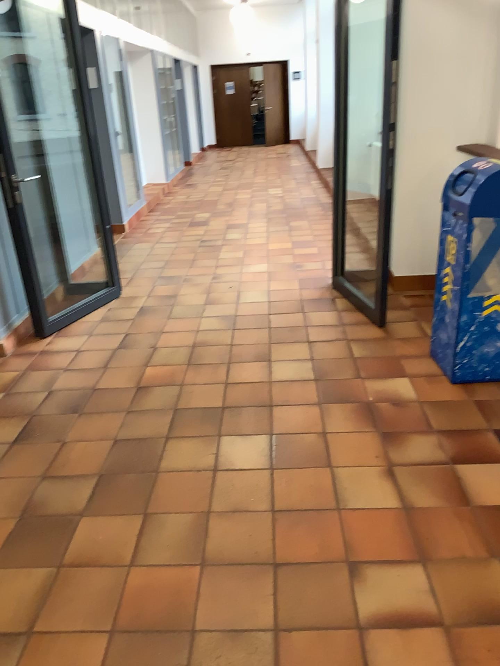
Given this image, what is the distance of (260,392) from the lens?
289 cm

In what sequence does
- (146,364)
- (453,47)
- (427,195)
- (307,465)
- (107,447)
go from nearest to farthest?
(307,465), (107,447), (146,364), (453,47), (427,195)

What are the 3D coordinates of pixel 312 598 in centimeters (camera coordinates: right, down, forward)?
(20, 85, 172)

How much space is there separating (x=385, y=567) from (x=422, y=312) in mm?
2261

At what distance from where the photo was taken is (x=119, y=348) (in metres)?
3.50

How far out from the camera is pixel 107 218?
4312 mm

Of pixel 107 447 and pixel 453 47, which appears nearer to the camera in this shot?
pixel 107 447

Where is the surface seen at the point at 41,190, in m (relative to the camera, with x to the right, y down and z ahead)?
(-1.52, -1.00, 4.06)

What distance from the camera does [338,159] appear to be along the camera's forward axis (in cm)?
405

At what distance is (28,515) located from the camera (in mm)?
2148

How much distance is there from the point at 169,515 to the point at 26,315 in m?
2.08

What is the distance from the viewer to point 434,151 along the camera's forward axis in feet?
12.6

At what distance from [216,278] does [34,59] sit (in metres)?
2.13

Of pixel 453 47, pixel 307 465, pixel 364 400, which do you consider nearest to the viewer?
pixel 307 465

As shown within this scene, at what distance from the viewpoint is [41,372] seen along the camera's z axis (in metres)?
3.26

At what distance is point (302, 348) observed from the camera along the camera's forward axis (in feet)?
11.0

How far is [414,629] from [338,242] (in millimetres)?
2950

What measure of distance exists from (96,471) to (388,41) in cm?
262

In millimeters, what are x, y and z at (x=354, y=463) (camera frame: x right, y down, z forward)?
(442, 577, 2324)

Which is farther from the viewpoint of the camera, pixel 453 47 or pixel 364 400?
pixel 453 47

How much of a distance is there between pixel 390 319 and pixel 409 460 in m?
1.50

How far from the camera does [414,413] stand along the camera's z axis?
2.63m

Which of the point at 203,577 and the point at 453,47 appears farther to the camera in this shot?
the point at 453,47
